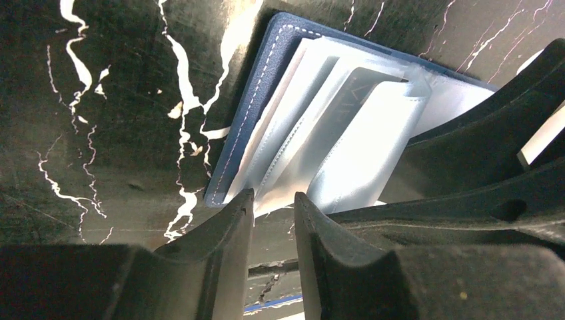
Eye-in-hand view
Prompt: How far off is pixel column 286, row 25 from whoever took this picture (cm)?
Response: About 10.3 centimetres from the camera.

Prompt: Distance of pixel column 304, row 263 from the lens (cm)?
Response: Close to 10.1 centimetres.

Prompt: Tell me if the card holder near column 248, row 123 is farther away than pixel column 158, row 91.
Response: yes

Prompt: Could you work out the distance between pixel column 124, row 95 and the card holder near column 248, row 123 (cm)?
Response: Straight line: 5.0 centimetres.

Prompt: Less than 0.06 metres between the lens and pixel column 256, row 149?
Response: no

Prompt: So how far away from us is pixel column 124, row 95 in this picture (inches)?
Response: Approximately 4.0 inches.

